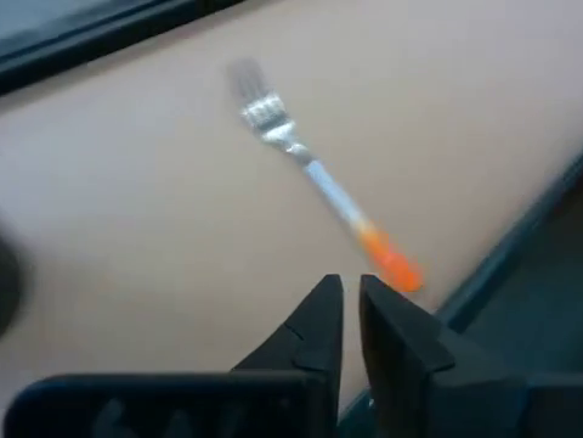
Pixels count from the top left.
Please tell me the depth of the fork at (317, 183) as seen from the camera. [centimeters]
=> 30.4 centimeters
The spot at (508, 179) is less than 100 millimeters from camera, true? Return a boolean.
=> false
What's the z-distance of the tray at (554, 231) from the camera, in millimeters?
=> 295 millimeters
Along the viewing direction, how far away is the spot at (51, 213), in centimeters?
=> 28.5 centimeters
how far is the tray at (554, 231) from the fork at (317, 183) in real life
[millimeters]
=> 190 millimeters
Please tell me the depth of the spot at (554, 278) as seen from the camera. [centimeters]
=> 27.9 centimeters
